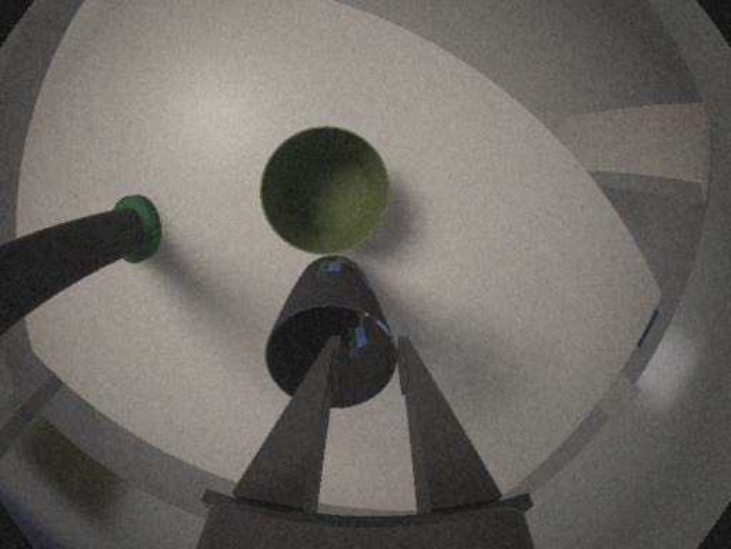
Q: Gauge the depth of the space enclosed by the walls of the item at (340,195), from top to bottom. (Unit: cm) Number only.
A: 8.3
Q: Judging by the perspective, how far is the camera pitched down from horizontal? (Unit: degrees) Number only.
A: 71
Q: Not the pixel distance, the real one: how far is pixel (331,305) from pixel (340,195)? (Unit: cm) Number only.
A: 15.6
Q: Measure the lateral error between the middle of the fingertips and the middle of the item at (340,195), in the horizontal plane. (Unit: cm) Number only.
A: 9.0
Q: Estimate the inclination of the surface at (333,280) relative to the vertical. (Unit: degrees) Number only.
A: 2
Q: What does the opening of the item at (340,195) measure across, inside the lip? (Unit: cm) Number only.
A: 10.0
